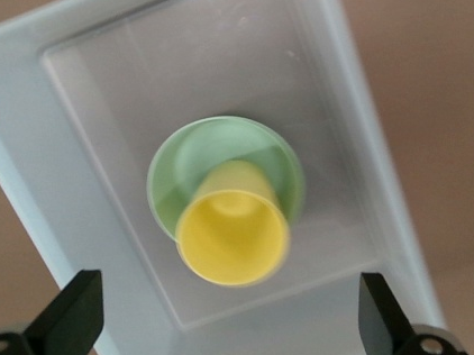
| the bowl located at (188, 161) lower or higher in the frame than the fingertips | Higher |
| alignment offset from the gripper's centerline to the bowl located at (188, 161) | Left 5.4 cm / up 0.2 cm |
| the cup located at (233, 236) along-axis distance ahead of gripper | 18.0 cm |
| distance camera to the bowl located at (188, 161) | 38.3 cm |
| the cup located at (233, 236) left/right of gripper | Left |
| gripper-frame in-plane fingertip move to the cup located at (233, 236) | Left 1.2 cm / down 5.1 cm |
